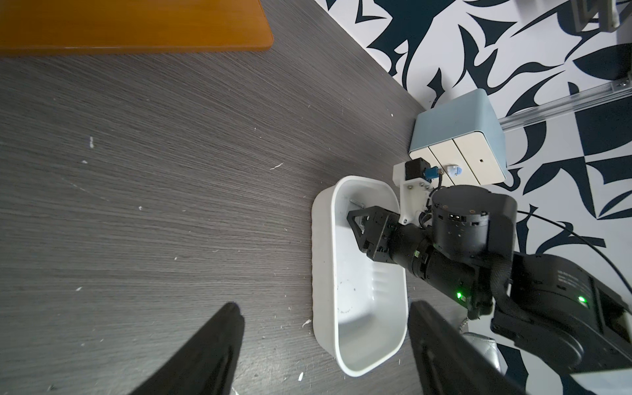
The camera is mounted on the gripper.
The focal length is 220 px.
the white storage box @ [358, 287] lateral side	right
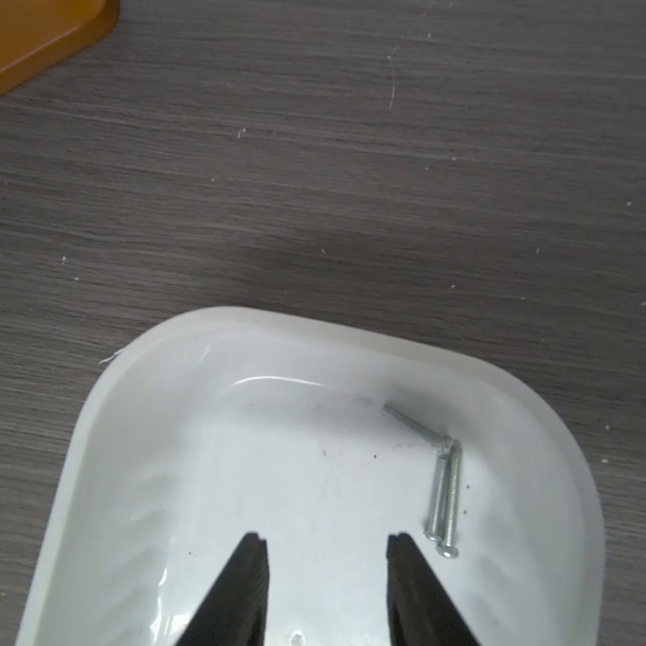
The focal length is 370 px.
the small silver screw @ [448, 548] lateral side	right
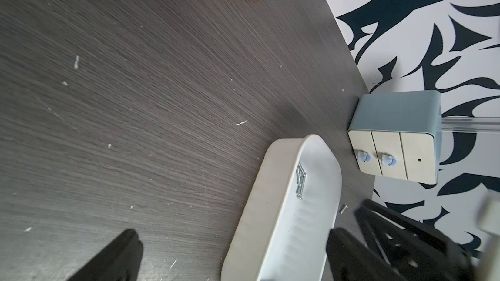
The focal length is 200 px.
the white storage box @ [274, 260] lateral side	right
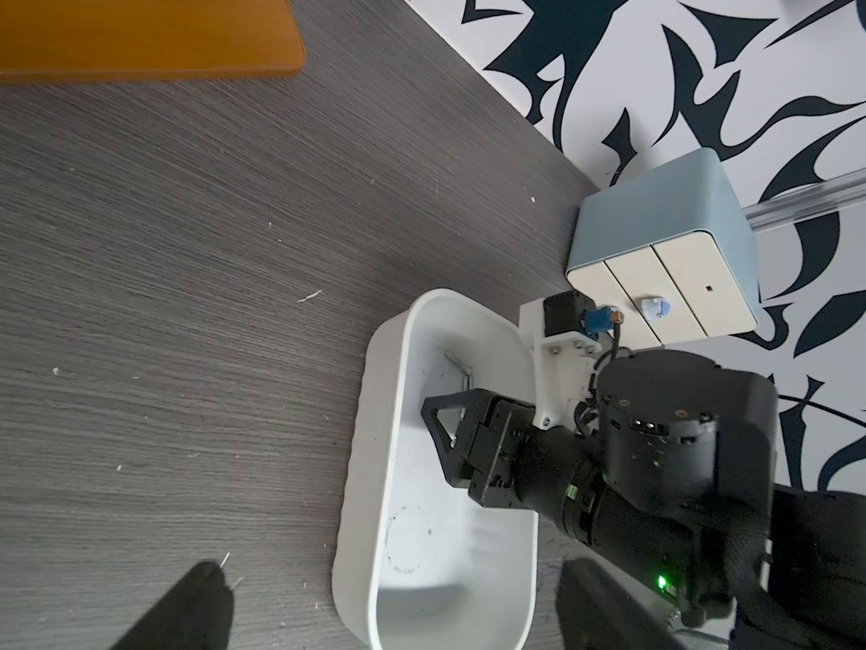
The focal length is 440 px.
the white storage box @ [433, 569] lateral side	right
